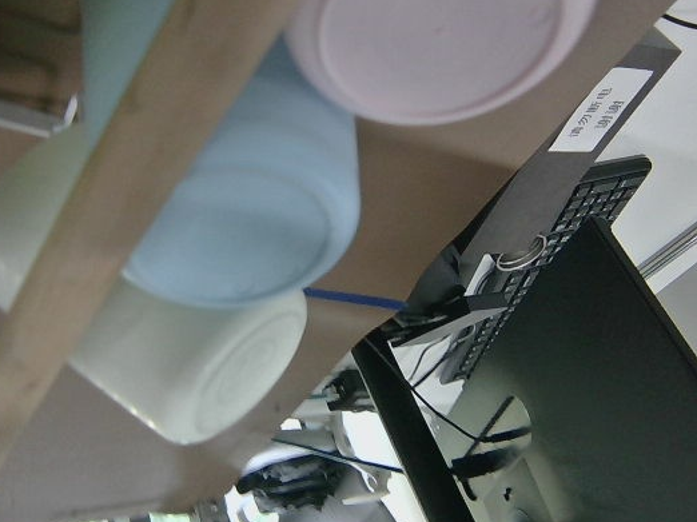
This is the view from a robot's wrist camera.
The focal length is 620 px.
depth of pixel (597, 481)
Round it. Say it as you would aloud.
fifty-three centimetres
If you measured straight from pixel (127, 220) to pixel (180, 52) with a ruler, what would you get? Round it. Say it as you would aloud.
four centimetres
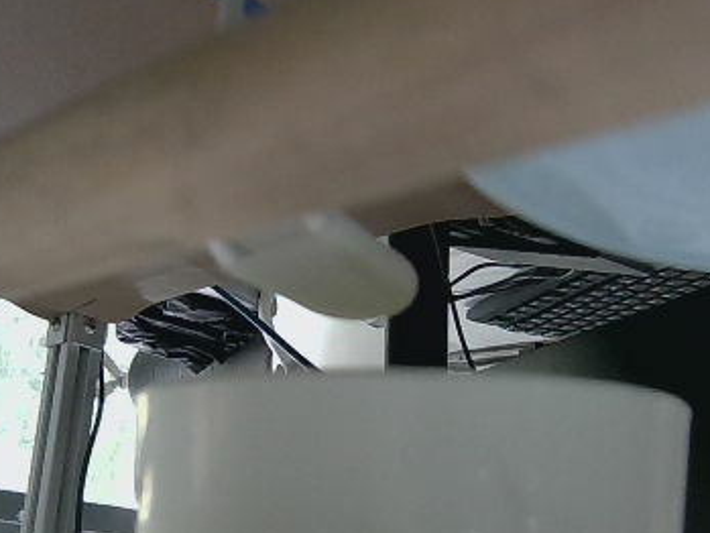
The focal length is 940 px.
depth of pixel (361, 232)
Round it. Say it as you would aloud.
twelve centimetres
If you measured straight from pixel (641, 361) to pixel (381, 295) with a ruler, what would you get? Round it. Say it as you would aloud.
forty-two centimetres
